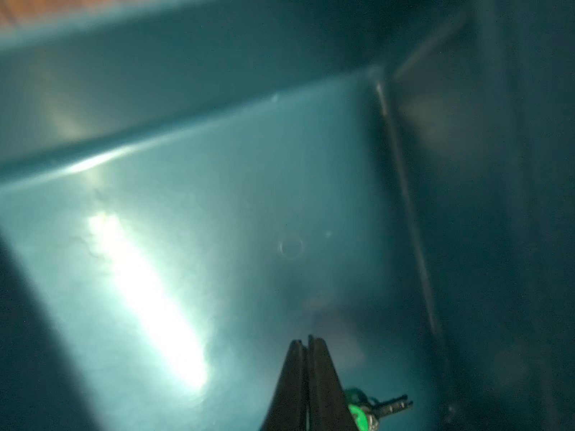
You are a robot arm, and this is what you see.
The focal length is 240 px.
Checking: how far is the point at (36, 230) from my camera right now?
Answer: 9.6cm
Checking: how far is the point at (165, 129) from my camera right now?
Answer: 10.3cm
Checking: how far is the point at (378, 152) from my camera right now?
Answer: 13.5cm
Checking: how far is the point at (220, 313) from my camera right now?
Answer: 12.1cm
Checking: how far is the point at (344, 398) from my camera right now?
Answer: 6.4cm
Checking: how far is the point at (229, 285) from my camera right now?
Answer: 12.0cm
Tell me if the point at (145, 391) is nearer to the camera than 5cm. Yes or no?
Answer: no
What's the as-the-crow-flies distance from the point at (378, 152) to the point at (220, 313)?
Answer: 11.7cm
